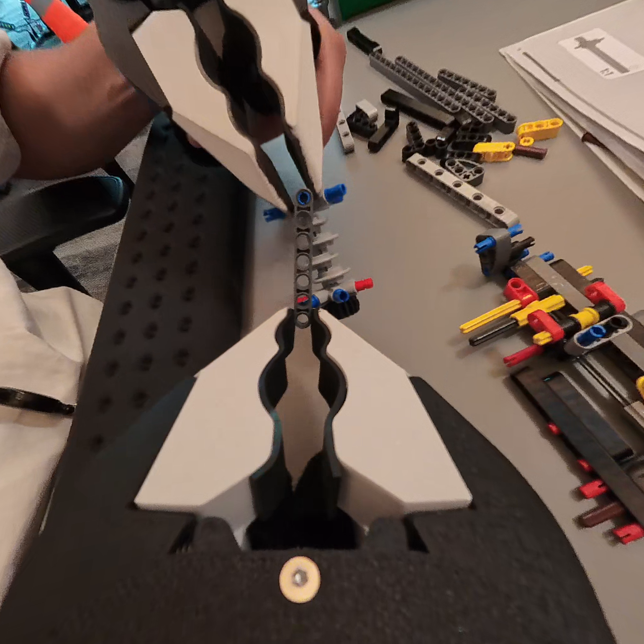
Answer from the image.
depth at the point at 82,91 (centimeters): 28.8
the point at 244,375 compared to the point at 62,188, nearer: point at 244,375
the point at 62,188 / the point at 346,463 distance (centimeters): 49.0
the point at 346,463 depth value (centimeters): 6.9
